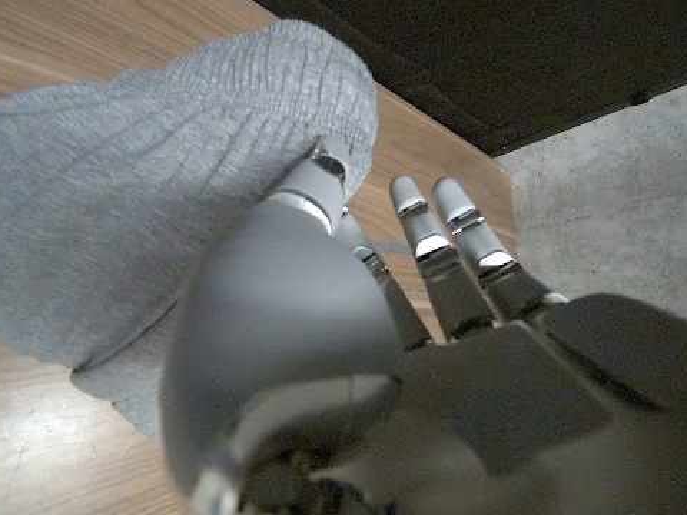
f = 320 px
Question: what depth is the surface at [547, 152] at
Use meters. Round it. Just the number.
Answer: 0.84

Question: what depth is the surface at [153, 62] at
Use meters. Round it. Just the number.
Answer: 0.31

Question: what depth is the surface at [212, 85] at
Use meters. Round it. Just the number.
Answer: 0.12

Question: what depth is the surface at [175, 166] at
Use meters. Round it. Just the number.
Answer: 0.11

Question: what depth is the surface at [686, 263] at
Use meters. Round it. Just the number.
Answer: 0.66

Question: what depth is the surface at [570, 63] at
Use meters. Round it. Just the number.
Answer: 0.51

